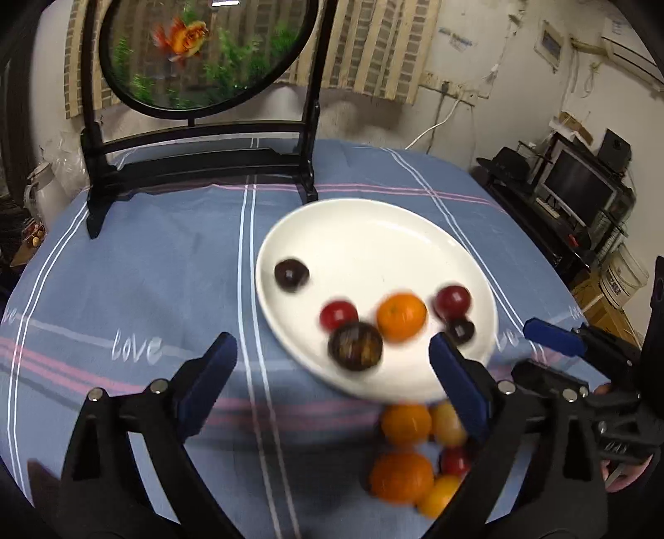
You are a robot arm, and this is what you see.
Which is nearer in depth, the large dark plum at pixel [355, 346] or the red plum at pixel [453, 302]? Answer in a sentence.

The large dark plum is closer.

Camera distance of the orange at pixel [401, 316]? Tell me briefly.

Depth: 20.4 cm.

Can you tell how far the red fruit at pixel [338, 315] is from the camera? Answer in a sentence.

It's roughly 19.9 cm from the lens.

